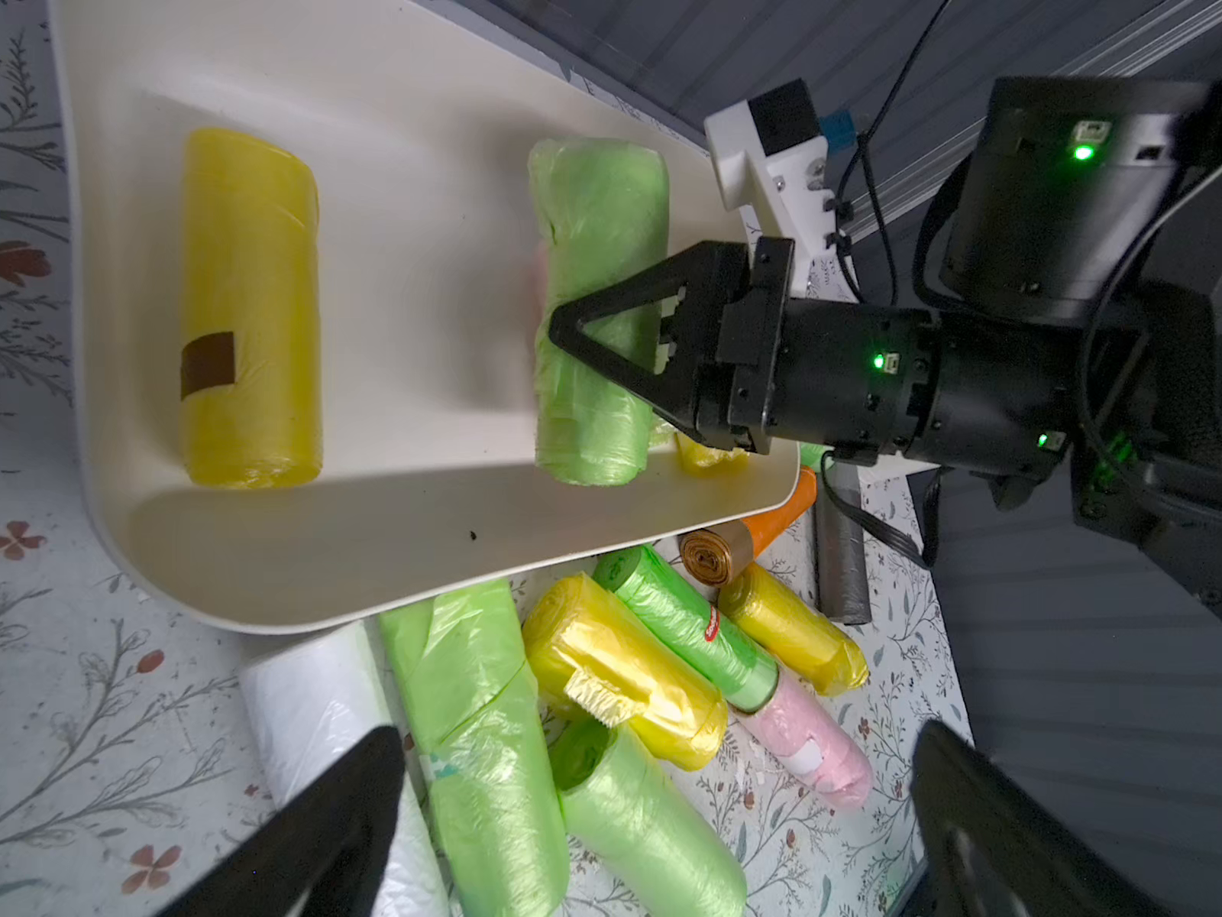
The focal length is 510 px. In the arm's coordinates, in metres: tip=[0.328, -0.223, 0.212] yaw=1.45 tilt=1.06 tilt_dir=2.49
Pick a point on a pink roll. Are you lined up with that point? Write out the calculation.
Pink roll: at (794, 727)
Spot straight below the gripper: (364, 710)
Gap right in the picture ≈ 0.261 m
Gap up in the picture ≈ -0.017 m
Picture right, in the arm's axes = (cos(yaw), sin(yaw)) = (cos(1.45), sin(1.45)) = (0.121, 0.993)
Picture up, in the arm's axes = (-sin(yaw), cos(yaw)) = (-0.993, 0.121)
Move = gap right · picture right + gap up · picture up = 0.261 · (0.121, 0.993) + (-0.017) · (-0.993, 0.121) = (0.048, 0.257) m
Goal = tip + move = (0.328, -0.223) + (0.048, 0.257) = (0.376, 0.034) m
Length of the move = √(0.048² + 0.257²) = 0.261 m
Lined up (within 0.02 m)? 0.261 ≥ 0.02, so no
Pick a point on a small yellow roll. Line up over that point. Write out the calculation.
Small yellow roll: at (758, 603)
Spot straight below the gripper: (364, 710)
Gap right in the picture ≈ 0.237 m
Gap up in the picture ≈ 0.060 m
Picture right, in the arm's axes = (cos(yaw), sin(yaw)) = (cos(1.45), sin(1.45)) = (0.121, 0.993)
Picture up, in the arm's axes = (-sin(yaw), cos(yaw)) = (-0.993, 0.121)
Move = gap right · picture right + gap up · picture up = 0.237 · (0.121, 0.993) + 0.060 · (-0.993, 0.121) = (-0.031, 0.243) m
Goal = tip + move = (0.328, -0.223) + (-0.031, 0.243) = (0.297, 0.020) m
Length of the move = √((-0.031)² + 0.243²) = 0.245 m
Lined up before moving (within 0.02 m)? 0.245 ≥ 0.02, so no
